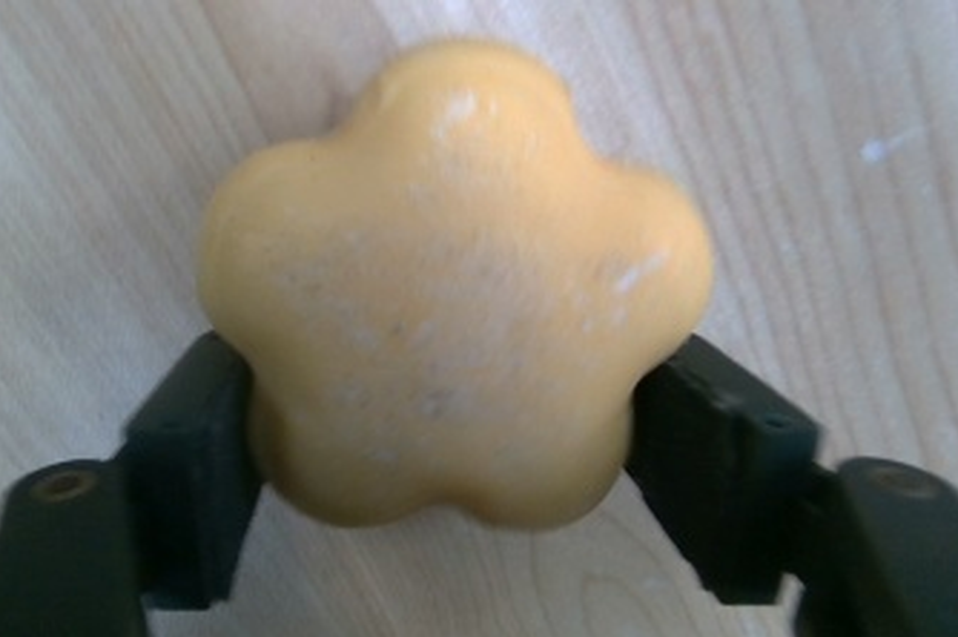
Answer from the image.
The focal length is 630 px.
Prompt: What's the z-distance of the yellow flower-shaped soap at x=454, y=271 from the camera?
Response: The distance from the camera to the yellow flower-shaped soap at x=454, y=271 is 7.1 centimeters.

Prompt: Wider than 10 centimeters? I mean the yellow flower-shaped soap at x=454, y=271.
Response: No

